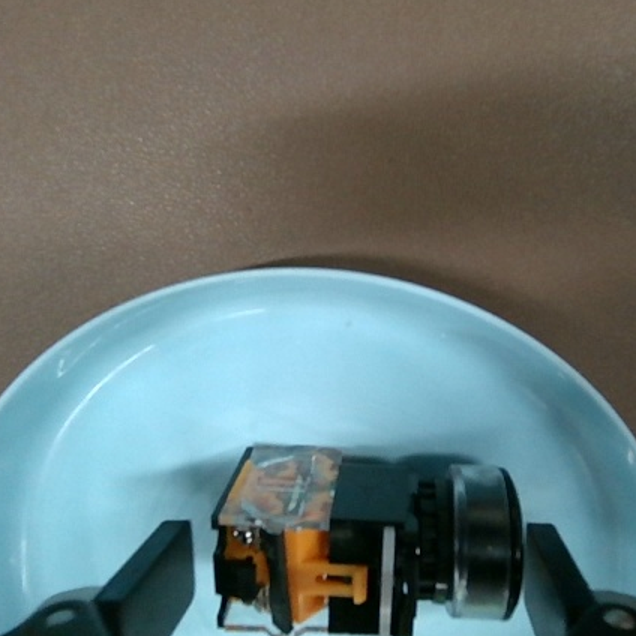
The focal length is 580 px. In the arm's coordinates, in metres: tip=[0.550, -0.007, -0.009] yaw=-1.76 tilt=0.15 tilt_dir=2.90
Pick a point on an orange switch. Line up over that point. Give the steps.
Orange switch: at (362, 548)
Spot straight below the gripper: (358, 556)
Gap right in the image ≈ 0.004 m
Gap up in the image ≈ 0.028 m
Image right, in the arm's axes = (cos(yaw), sin(yaw)) = (cos(-1.76), sin(-1.76)) = (-0.188, -0.982)
Image up, in the arm's axes = (-sin(yaw), cos(yaw)) = (0.982, -0.188)
Move = gap right × image right + gap up × image up = 0.004 × (-0.188, -0.982) + 0.028 × (0.982, -0.188) = (0.027, -0.009) m
Target = tip + move = (0.550, -0.007) + (0.027, -0.009) = (0.577, -0.016) m
Length of the move = √(0.027² + (-0.009)²) = 0.028 m
Lined up to begin with (within 0.02 m)? 0.028 ≥ 0.02, so no
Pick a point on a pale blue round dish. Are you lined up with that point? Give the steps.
Pale blue round dish: at (92, 420)
Spot straight below the gripper: (358, 556)
Gap right in the image ≈ -0.065 m
Gap up in the image ≈ 0.046 m
Image right, in the arm's axes = (cos(yaw), sin(yaw)) = (cos(-1.76), sin(-1.76)) = (-0.188, -0.982)
Image up, in the arm's axes = (-sin(yaw), cos(yaw)) = (0.982, -0.188)
Move = gap right × image right + gap up × image up = -0.065 × (-0.188, -0.982) + 0.046 × (0.982, -0.188) = (0.057, 0.055) m
Target = tip + move = (0.550, -0.007) + (0.057, 0.055) = (0.607, 0.048) m
Length of the move = √(0.057² + 0.055²) = 0.079 m
Lined up (within 0.02 m)? 0.079 ≥ 0.02, so no
